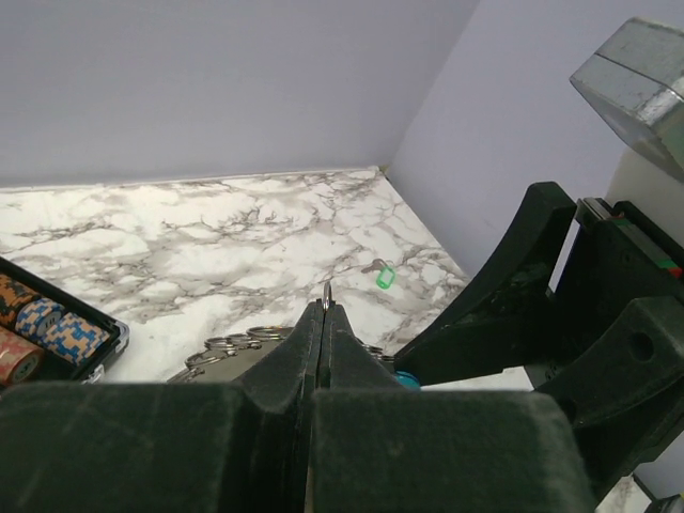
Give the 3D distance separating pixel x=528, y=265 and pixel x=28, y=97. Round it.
Approximately 22 inches.
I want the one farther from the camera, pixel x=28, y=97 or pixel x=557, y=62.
Pixel x=557, y=62.
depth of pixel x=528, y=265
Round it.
Approximately 7 inches.
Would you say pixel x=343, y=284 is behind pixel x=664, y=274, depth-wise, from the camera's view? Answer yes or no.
Yes.
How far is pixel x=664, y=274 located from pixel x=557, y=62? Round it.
Approximately 24 inches.
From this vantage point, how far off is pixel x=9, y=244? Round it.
Approximately 19 inches.
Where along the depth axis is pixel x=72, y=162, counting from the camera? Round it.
Approximately 21 inches.
